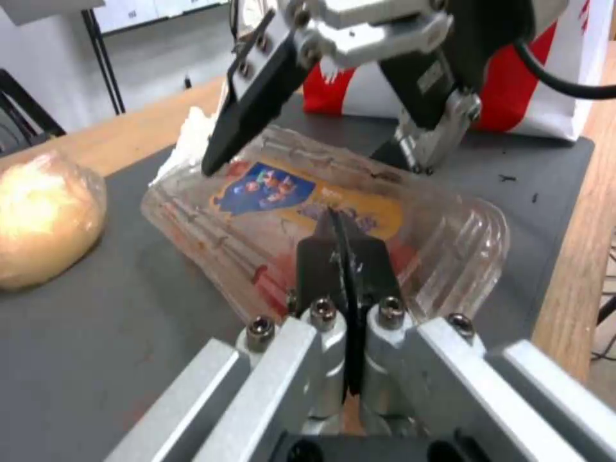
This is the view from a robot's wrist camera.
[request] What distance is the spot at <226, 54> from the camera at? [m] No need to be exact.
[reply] The camera is 3.1 meters from the spot at <226, 54>.
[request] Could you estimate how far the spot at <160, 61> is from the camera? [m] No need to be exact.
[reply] 2.7 meters.
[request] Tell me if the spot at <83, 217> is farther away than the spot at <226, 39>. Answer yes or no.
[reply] No
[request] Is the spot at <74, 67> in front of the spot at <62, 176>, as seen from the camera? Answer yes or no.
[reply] No
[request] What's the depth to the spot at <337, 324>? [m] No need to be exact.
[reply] The depth is 0.1 meters.
